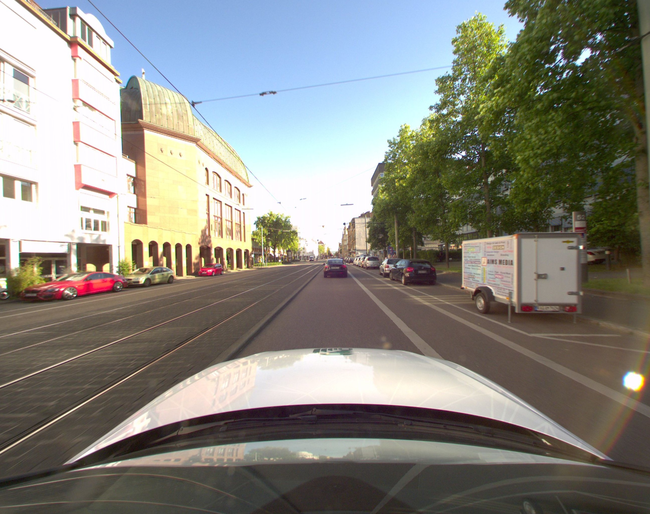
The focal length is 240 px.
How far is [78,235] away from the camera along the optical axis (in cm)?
1569

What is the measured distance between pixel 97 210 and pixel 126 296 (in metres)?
7.97

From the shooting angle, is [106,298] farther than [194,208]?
No

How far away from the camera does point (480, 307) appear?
22.2ft

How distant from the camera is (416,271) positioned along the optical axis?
13.1 m

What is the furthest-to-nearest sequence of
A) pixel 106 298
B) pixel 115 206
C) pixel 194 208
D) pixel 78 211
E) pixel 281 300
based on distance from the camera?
1. pixel 194 208
2. pixel 115 206
3. pixel 78 211
4. pixel 106 298
5. pixel 281 300

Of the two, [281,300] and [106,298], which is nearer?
[281,300]

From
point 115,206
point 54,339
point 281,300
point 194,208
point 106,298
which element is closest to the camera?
point 54,339

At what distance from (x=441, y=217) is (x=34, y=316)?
24.6 metres

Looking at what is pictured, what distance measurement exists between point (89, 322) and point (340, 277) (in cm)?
1434

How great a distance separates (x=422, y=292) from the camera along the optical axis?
10570 millimetres

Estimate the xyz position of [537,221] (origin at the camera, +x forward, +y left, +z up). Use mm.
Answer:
(17694, -15147, 2444)

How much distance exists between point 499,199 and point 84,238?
26709mm

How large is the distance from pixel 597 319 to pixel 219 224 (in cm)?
3795

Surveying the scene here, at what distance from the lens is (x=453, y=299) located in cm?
895

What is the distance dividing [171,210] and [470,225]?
29.6 meters

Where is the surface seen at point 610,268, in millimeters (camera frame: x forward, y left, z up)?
(14976, -17272, -762)

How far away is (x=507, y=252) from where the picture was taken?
5.83 m

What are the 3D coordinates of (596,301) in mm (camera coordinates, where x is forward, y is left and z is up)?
(6948, -7638, -1305)

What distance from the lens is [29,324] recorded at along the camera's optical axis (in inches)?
282

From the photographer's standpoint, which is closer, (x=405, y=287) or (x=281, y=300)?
(x=281, y=300)

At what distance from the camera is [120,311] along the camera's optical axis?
7.99 m

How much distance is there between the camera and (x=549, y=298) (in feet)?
18.2
